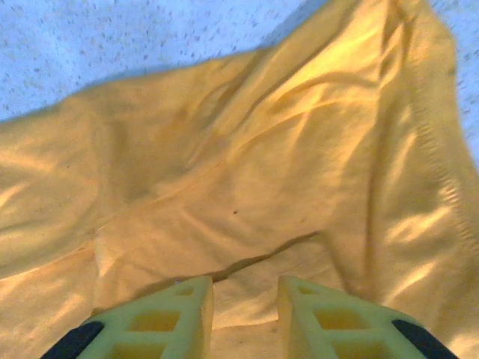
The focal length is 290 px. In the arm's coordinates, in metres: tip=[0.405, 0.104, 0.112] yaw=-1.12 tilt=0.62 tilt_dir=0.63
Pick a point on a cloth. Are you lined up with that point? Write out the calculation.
Cloth: pixel (308, 157)
Going straight down, the gripper lands at: (264, 259)
Error right in the picture ≈ 0.030 m
Error up in the picture ≈ 0.065 m
Picture right, in the arm's axes = (cos(yaw), sin(yaw)) = (cos(-1.12), sin(-1.12)) = (0.436, -0.900)
Picture up, in the arm's axes = (-sin(yaw), cos(yaw)) = (0.900, 0.436)
Move = error right · picture right + error up · picture up = 0.030 · (0.436, -0.900) + 0.065 · (0.900, 0.436) = (0.072, 0.001) m
New position = tip + move = (0.405, 0.104) + (0.072, 0.001) = (0.477, 0.105) m
Distance to move = √(0.072² + 0.001²) = 0.072 m
Lined up (within 0.02 m)? 0.072 ≥ 0.02, so no
